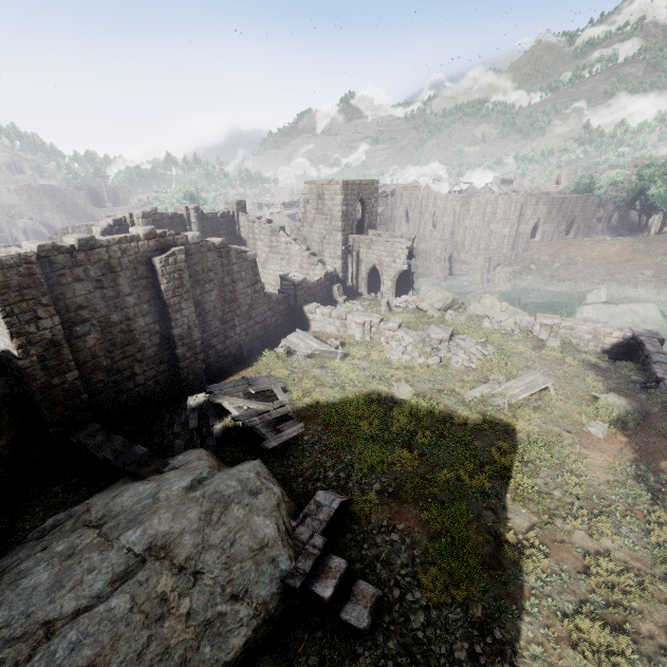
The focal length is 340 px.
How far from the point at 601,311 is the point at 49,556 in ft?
124

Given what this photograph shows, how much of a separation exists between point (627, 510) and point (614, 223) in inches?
2712

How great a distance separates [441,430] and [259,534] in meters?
7.54

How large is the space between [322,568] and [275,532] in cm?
131

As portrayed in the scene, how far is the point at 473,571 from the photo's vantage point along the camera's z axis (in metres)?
7.74

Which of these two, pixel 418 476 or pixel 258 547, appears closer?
pixel 258 547

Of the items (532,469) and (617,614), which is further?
(532,469)

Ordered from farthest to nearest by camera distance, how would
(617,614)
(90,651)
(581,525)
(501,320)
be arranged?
(501,320), (581,525), (617,614), (90,651)

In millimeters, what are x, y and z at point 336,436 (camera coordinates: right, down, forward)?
(118, 3861, 12745)

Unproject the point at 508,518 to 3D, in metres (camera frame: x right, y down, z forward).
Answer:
(4.78, 5.03, 9.20)

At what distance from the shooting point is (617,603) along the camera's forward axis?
7.21 meters

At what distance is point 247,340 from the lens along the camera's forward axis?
19569mm

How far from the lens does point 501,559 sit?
8.18m

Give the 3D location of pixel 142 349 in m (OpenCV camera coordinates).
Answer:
(-7.86, 0.65, 13.90)

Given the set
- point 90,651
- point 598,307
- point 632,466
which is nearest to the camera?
point 90,651

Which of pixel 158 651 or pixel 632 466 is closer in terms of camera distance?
pixel 158 651

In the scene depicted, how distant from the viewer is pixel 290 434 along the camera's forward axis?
12583 mm

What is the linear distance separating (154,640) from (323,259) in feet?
94.6

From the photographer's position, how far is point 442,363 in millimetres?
17646

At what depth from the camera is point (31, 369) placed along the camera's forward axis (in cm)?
1047

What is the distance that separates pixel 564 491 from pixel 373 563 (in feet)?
20.1

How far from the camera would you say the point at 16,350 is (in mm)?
10052

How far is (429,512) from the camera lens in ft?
31.2
